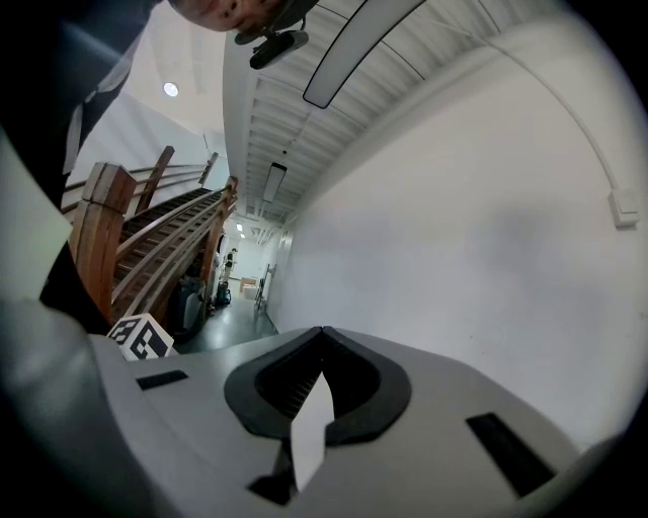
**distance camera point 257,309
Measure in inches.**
131.9 in

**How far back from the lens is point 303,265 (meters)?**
1.802 m

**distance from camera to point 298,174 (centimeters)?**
217.5 cm

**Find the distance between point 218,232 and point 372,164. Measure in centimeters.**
216.6 cm

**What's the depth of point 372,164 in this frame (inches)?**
40.0 in

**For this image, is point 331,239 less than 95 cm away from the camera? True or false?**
false

